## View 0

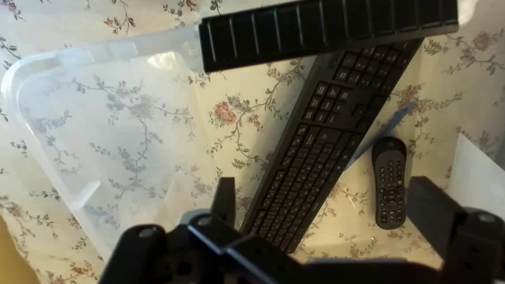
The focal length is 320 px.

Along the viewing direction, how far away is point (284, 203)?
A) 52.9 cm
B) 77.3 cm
A) 52.9 cm
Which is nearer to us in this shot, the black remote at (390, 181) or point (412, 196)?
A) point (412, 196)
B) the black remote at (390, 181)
A) point (412, 196)
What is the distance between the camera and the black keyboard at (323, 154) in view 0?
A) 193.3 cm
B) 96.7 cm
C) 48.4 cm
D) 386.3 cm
C) 48.4 cm
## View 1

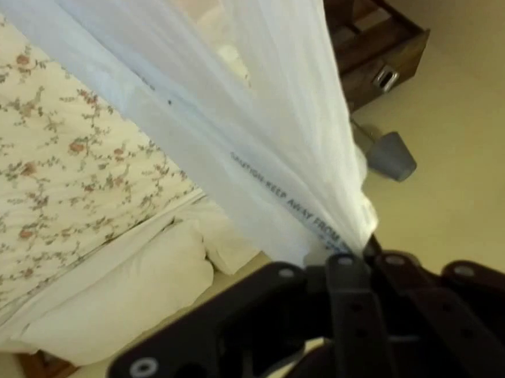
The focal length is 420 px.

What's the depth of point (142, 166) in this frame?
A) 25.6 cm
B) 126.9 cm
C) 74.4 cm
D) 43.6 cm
B) 126.9 cm
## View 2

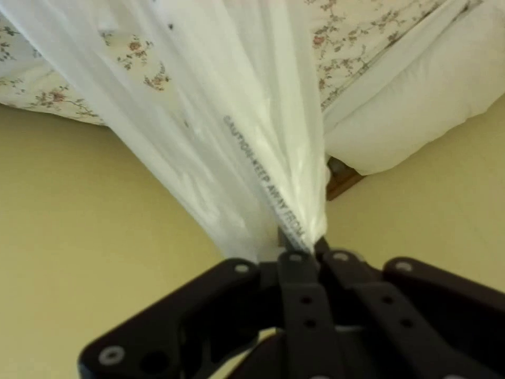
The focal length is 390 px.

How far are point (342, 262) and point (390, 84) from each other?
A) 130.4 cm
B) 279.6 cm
A) 130.4 cm
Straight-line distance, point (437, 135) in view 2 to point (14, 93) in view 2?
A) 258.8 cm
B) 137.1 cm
B) 137.1 cm
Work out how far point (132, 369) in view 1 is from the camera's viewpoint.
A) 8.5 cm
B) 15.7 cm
A) 8.5 cm
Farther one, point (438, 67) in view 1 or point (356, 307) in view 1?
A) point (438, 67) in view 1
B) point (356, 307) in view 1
A) point (438, 67) in view 1
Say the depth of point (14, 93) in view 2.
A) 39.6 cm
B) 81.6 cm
B) 81.6 cm
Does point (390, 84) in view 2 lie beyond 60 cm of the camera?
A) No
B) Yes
B) Yes
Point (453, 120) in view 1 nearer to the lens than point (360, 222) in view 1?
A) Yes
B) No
B) No
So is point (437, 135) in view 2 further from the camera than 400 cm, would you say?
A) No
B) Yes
A) No
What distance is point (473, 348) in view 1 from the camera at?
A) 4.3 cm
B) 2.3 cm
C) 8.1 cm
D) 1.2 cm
C) 8.1 cm
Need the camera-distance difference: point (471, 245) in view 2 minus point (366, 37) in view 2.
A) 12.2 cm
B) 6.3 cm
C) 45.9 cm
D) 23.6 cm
D) 23.6 cm
